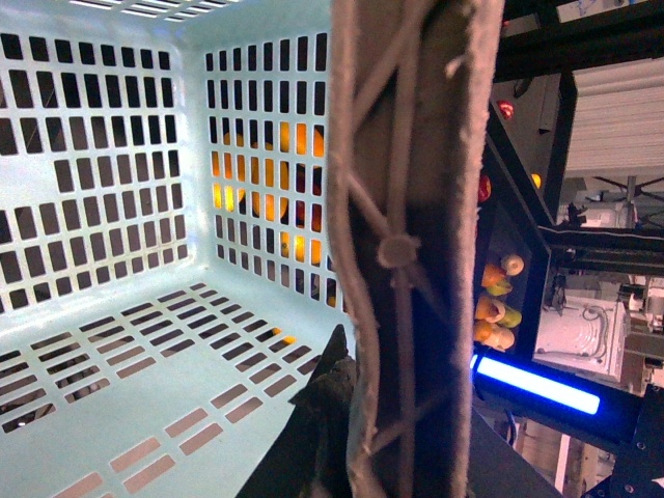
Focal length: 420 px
- the spot at pixel column 192, row 64 range from camera (millimeters): 306
- the spot at pixel column 98, row 23 observed depth (millimeters): 264
- true distance the spot at pixel column 221, row 445 to the spot at pixel column 98, row 23 (millimeters): 274
- 3D dist the spot at pixel column 237, row 259 to the spot at pixel column 105, row 115 (millimeters): 150
- closest between the spot at pixel column 221, row 445 and the spot at pixel column 105, row 115: spot at pixel column 221, row 445
